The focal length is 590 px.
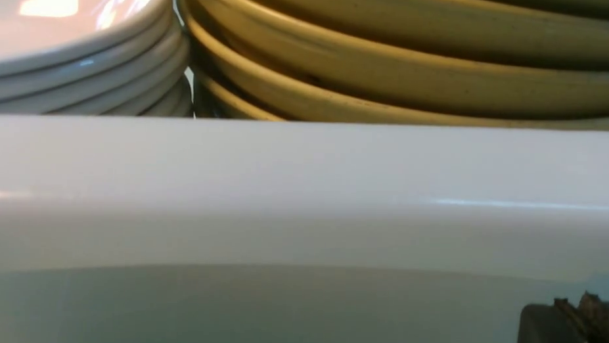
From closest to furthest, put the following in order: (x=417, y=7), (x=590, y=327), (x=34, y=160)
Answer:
(x=590, y=327), (x=34, y=160), (x=417, y=7)

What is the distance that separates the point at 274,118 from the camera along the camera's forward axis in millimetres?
204

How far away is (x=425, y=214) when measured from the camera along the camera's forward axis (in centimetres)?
12.2

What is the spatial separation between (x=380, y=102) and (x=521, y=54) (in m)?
0.044

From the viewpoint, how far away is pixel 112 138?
0.435 feet

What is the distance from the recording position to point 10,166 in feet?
0.412

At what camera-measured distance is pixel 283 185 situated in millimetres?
124

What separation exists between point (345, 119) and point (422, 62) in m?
0.032

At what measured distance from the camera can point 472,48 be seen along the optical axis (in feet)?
0.565

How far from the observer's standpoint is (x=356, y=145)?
0.134 metres

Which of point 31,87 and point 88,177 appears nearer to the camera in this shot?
point 88,177

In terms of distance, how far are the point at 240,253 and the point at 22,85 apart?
89 mm

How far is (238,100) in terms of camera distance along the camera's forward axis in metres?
0.212

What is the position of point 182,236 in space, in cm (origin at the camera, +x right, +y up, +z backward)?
(-2.5, -1.3, -12.2)

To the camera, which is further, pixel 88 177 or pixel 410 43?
pixel 410 43

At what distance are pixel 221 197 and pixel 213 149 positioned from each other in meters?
0.014

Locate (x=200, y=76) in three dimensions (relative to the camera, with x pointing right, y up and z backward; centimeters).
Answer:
(-3.8, 3.5, -22.5)

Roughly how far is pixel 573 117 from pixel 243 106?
10.9 cm

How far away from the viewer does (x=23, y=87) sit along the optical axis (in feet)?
0.567

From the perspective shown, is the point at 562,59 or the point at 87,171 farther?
the point at 562,59

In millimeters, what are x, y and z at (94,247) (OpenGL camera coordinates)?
(-43, -16, -124)

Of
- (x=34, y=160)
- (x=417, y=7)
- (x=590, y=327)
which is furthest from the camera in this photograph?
(x=417, y=7)
